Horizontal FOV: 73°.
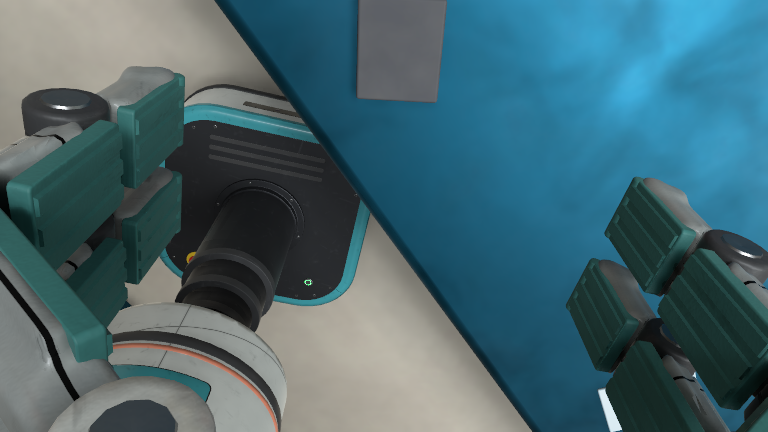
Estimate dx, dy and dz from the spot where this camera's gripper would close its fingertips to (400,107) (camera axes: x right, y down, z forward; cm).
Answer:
(0.7, -6.5, 18.2)

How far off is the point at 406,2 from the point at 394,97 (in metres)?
0.055

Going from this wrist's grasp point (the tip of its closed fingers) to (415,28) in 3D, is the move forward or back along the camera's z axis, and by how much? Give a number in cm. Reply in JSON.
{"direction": "forward", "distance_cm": 14.9}

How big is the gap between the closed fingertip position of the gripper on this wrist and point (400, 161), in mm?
204

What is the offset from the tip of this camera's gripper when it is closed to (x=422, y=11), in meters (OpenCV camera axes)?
(0.018, -0.111, 0.145)

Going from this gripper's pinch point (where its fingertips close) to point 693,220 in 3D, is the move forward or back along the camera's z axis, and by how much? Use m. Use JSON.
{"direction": "back", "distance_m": 0.026}

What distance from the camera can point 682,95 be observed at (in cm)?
32.2

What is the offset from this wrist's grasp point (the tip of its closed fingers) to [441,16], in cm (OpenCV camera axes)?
(2.8, -10.8, 14.6)

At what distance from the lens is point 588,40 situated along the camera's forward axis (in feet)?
1.005

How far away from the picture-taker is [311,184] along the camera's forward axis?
1096mm

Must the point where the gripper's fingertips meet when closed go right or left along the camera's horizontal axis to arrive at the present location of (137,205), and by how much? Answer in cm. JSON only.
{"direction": "left", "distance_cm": 6.4}

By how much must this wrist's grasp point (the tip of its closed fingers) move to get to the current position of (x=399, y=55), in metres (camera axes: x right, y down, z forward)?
(0.005, -0.090, 0.157)

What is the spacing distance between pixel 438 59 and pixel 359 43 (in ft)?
0.154

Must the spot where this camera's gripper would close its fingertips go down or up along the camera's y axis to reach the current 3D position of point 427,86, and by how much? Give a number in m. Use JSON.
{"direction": "up", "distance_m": 0.074}

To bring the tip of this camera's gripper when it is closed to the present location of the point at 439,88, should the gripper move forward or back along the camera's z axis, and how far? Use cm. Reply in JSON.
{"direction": "forward", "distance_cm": 17.5}

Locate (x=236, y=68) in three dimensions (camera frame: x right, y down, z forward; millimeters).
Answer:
(-331, -331, 1176)

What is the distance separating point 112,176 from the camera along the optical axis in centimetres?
10.3

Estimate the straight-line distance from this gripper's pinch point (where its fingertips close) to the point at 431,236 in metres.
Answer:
0.234

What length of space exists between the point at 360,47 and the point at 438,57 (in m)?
0.046

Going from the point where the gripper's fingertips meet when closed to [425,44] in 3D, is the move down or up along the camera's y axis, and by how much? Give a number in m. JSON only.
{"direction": "up", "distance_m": 0.095}
